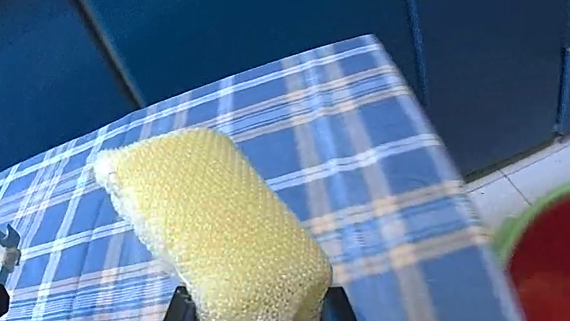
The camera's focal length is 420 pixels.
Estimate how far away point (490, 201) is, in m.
0.85
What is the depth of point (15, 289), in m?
0.31
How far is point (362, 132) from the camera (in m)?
0.30
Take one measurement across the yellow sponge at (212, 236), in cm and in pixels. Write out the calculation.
Actual span ≈ 4.1 cm
Opposite edges: (169, 266), (274, 194)
Span in pixels = √((274 − 169)² + (266 − 194)²) = 127 px
